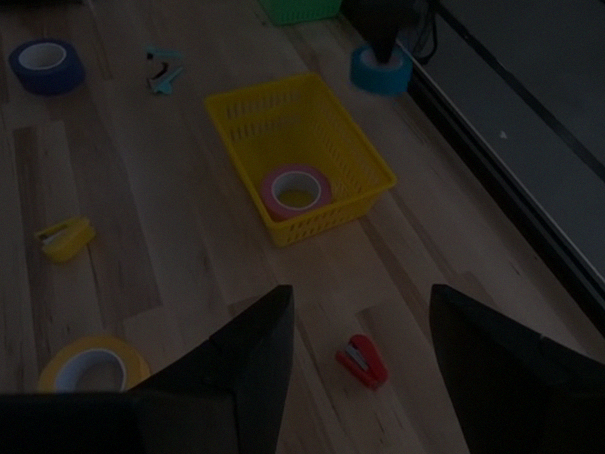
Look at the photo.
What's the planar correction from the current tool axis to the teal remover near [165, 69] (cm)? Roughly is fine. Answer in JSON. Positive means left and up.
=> {"left_cm": 19, "up_cm": 6}
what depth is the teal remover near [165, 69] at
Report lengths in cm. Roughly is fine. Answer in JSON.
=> {"value_cm": 45}
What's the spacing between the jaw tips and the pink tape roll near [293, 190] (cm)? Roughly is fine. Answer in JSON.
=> {"value_cm": 28}
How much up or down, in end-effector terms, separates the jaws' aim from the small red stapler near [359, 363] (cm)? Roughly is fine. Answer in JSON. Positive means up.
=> {"up_cm": -14}
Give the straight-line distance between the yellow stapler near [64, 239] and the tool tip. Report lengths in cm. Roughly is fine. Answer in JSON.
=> {"value_cm": 30}
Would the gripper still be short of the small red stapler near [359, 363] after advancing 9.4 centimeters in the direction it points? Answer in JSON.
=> {"value": true}
